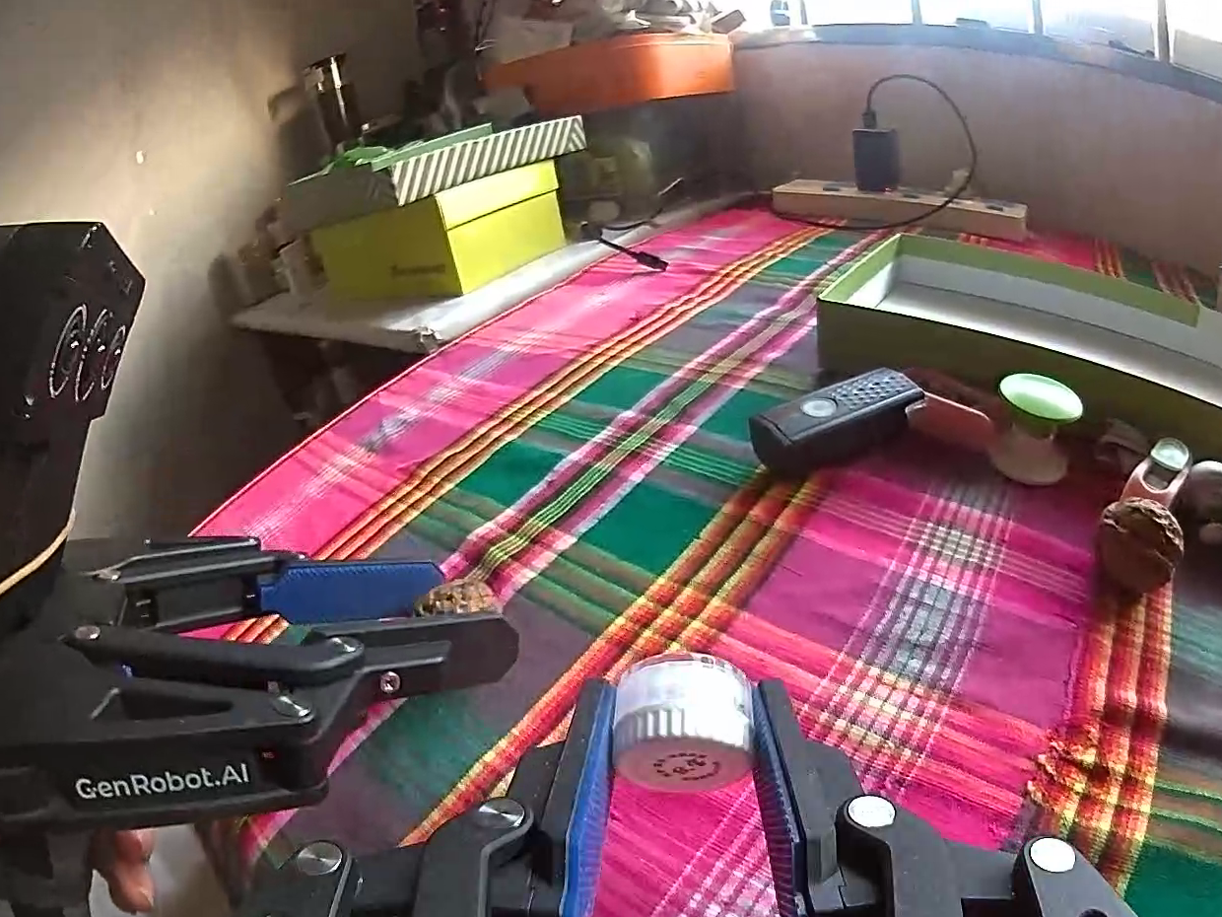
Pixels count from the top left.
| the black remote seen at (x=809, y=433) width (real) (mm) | 28 |
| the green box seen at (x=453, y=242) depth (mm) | 446 |
